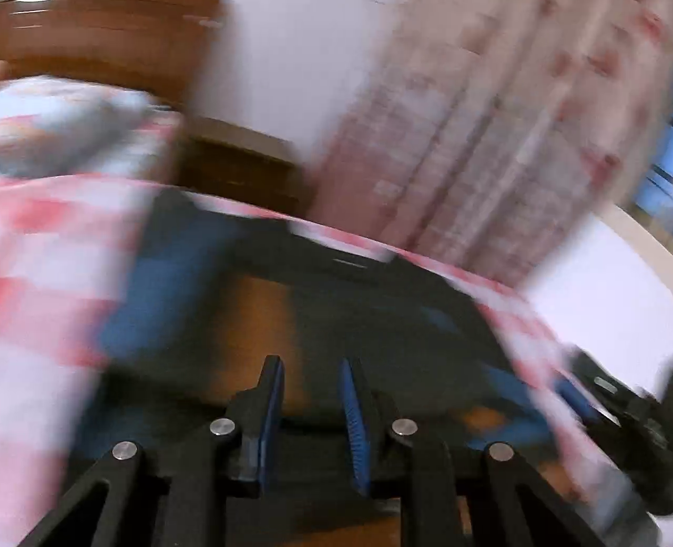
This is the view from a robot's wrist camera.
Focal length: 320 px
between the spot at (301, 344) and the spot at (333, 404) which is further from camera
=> spot at (301, 344)
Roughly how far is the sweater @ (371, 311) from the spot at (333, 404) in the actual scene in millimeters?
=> 123
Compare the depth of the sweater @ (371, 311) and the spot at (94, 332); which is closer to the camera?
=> spot at (94, 332)
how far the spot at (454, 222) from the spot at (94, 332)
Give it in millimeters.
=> 737
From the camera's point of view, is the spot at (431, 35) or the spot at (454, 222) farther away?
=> spot at (431, 35)
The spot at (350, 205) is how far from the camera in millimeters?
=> 1261
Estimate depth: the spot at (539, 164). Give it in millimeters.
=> 528
